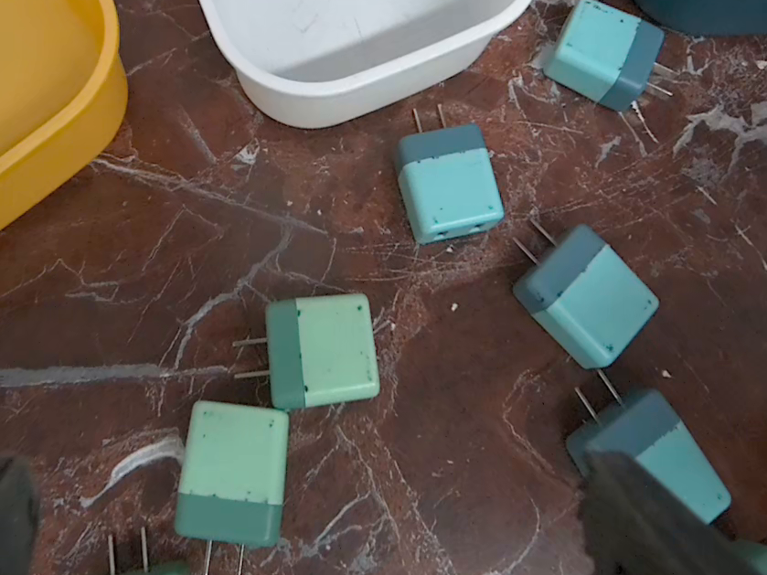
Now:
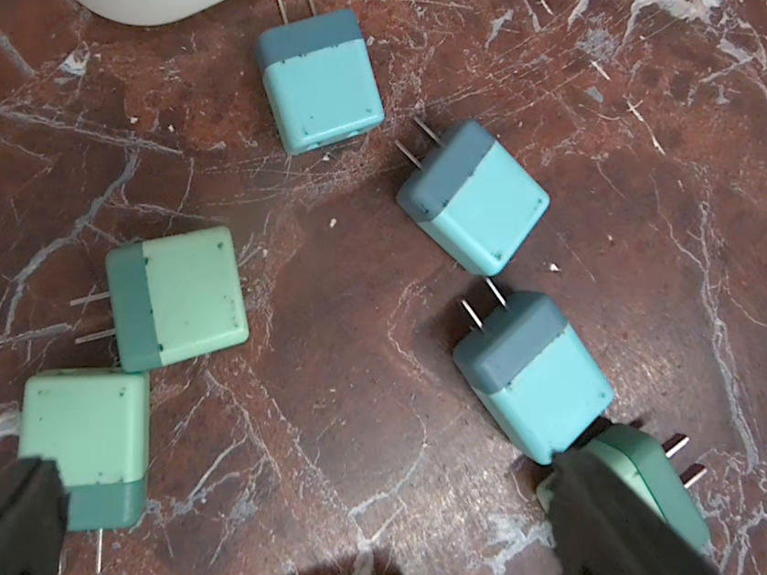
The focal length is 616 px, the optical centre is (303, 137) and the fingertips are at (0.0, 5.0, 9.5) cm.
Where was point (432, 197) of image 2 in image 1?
[547, 287]
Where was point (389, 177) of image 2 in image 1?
[506, 272]
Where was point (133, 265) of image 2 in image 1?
[287, 315]
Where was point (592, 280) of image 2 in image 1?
[706, 390]
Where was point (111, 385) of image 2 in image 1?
[263, 415]
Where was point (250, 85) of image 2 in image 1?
[386, 182]
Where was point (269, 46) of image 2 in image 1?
[406, 148]
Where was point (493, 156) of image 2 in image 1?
[604, 256]
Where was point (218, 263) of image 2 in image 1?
[357, 323]
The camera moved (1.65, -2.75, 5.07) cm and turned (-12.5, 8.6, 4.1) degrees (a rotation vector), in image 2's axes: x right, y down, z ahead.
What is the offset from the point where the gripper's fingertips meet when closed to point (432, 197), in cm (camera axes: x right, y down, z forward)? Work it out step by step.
In image 1: (547, 287)
Lens distortion: small, but non-square pixels can throw off triangulation
Depth by eye ≈ 23.8 cm
Right of the camera = (x - centre x) * depth / focal length = (432 - 303) * 23.8 / 616 = 5.0 cm
Down from the camera = (y - centre y) * depth / focal length = (197 - 137) * 23.8 / 616 = 2.3 cm
Offset = (right, down, depth) - fingertips = (5.0, 2.3, 23.8) - (0.0, 5.0, 9.5) = (5.0, -2.7, 14.3) cm
Between the fingers? no
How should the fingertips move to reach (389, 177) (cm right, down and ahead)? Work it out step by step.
In image 1: (506, 272)
Lens distortion: small, but non-square pixels can throw off triangulation
Depth by eye ≈ 26.4 cm
Right of the camera = (x - centre x) * depth / focal length = (389 - 303) * 26.4 / 616 = 3.7 cm
Down from the camera = (y - centre y) * depth / focal length = (177 - 137) * 26.4 / 616 = 1.7 cm
Offset = (right, down, depth) - fingertips = (3.7, 1.7, 26.4) - (0.0, 5.0, 9.5) = (3.7, -3.3, 16.9) cm
Between the fingers? no
